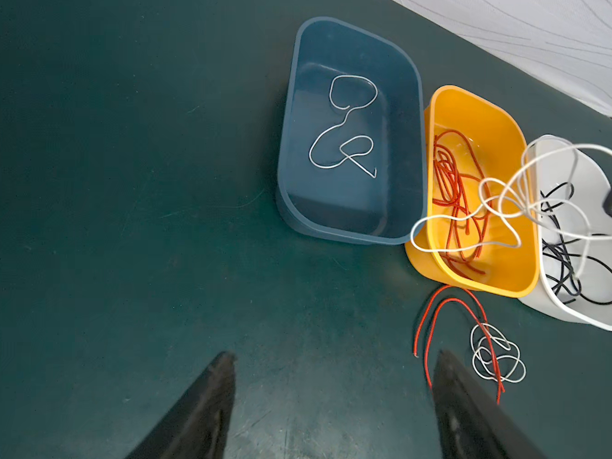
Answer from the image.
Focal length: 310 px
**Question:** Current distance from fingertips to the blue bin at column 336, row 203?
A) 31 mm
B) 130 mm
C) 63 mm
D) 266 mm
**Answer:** D

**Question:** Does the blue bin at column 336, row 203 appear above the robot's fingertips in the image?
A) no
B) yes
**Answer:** B

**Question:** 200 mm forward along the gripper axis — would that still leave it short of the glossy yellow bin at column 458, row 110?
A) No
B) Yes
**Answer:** B

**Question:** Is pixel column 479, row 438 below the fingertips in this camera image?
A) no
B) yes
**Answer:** B

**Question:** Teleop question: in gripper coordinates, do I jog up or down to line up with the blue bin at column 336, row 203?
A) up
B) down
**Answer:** B

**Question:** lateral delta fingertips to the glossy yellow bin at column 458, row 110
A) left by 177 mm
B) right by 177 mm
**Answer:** B

